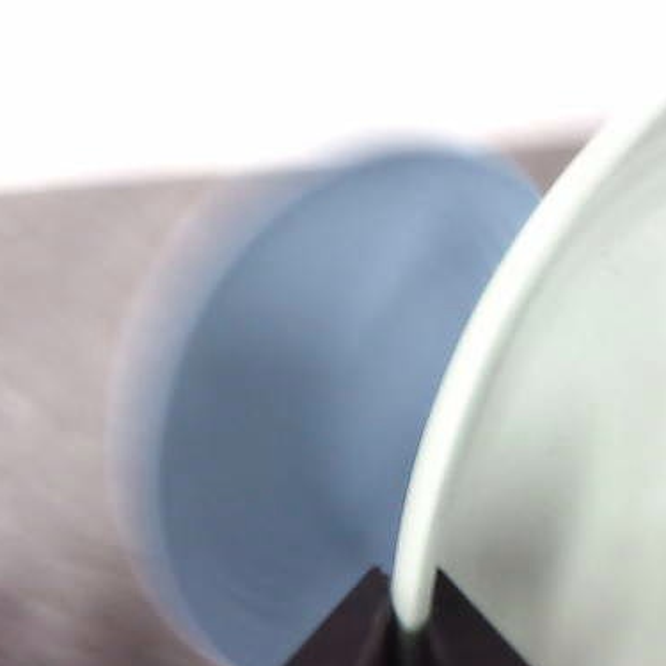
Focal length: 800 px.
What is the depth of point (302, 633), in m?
0.303
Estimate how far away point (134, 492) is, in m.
0.241
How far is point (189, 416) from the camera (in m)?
0.255
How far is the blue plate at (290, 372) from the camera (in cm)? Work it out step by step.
Real span ≈ 17.1 cm
Edges: (190, 637), (382, 155)
Span in pixels = sqrt((382 - 190)^2 + (637 - 155)^2) = 519 px
Distance = focal length * real span / span in pixels = 800 * 17.1 / 519 = 26.4 cm
